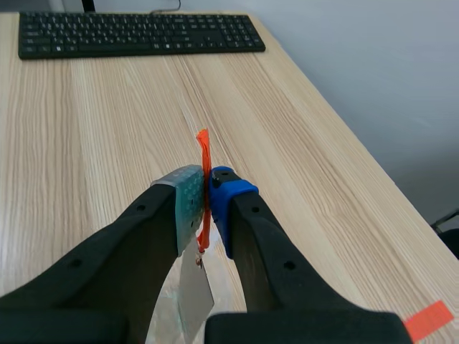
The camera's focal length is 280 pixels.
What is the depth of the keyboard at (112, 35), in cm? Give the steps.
Physical size ≈ 41.7 cm
Endpoints: (19, 35), (259, 35)
Apparent size = 259 − 19 = 240 px
Depth = focal length × physical size / apparent size = 280 × 41.7 / 240 = 48.6 cm
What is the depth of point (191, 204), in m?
0.12
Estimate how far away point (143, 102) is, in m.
0.42
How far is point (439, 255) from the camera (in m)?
0.35
